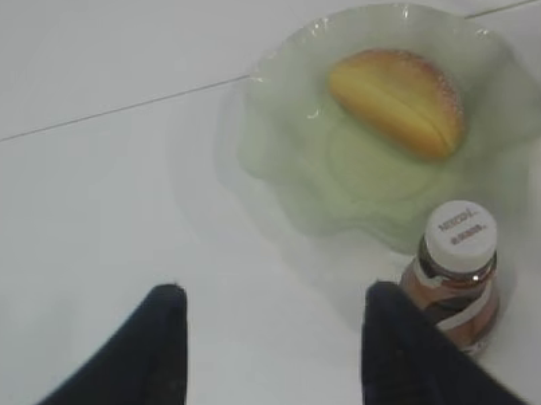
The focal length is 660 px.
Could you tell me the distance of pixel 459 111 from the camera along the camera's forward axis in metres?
0.48

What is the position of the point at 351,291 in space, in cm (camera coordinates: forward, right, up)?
(47.6, 5.7, -6.3)

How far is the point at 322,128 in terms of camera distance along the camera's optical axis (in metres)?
0.54

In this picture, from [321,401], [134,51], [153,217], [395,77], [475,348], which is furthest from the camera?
[134,51]

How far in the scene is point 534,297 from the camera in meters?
0.46

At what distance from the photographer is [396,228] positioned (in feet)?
1.61

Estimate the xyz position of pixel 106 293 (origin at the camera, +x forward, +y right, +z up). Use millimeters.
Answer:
(504, -124, -68)

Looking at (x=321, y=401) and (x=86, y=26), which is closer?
(x=321, y=401)

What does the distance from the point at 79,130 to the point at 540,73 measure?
39.6 centimetres

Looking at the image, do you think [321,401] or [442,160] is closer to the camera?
[321,401]

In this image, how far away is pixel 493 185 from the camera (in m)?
0.47

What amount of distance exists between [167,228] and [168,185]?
0.130 feet

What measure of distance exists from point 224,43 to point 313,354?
0.989 feet

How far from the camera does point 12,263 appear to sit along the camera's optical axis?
530 mm

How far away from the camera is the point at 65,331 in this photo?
19.47 inches

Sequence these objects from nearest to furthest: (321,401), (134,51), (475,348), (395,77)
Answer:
(475,348)
(321,401)
(395,77)
(134,51)

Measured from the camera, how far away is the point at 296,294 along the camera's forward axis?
48.1cm

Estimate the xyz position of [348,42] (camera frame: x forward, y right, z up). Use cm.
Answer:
(54.5, 6.5, 13.4)

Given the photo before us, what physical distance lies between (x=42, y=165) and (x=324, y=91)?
0.826 ft

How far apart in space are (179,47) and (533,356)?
39.5 centimetres

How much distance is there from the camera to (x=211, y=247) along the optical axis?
20.07 inches

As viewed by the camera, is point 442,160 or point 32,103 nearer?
point 442,160

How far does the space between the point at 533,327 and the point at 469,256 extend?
17.2 cm
